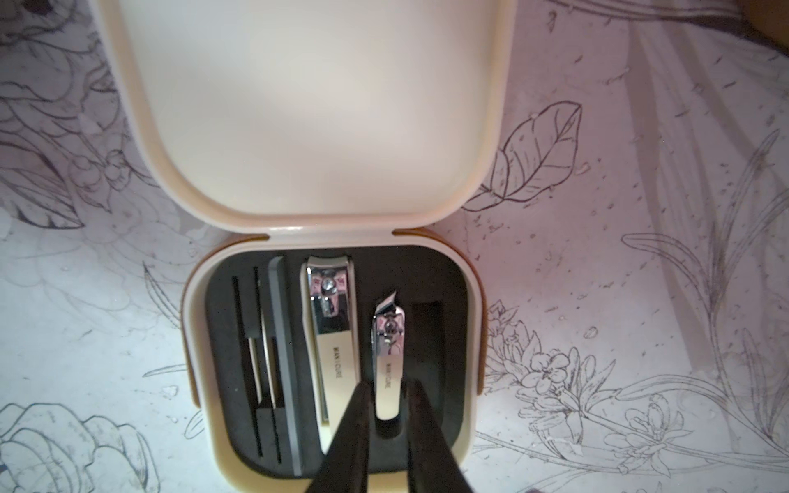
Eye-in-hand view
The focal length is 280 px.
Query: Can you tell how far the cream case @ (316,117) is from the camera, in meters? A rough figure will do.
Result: Roughly 0.08 meters
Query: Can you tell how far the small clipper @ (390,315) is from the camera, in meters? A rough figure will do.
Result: Roughly 0.10 meters
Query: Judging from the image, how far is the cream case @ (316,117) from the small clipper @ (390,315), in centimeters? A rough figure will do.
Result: Roughly 7 centimeters
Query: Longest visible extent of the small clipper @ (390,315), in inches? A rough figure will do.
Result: Roughly 2 inches
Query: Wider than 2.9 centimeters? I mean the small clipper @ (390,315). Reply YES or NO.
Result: NO
